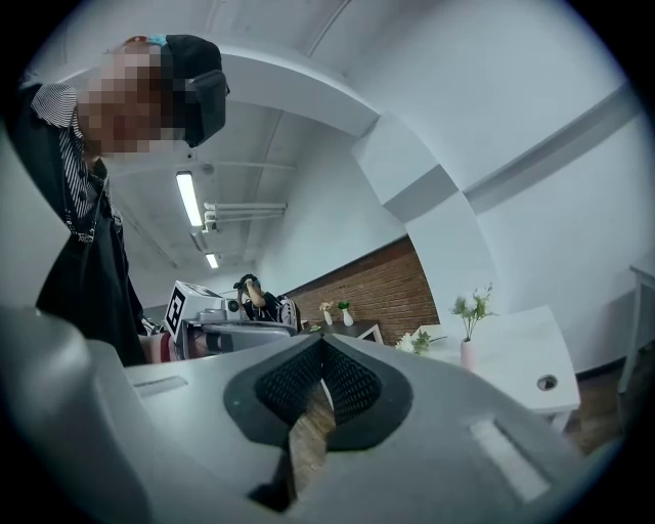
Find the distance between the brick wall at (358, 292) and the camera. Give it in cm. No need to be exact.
around 176 cm
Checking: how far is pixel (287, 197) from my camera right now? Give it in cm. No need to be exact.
around 257 cm
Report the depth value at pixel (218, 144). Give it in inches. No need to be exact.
around 57 in
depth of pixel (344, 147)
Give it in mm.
around 1355 mm
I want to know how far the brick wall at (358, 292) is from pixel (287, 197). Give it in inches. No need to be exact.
around 79 in
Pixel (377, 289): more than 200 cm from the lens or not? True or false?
false
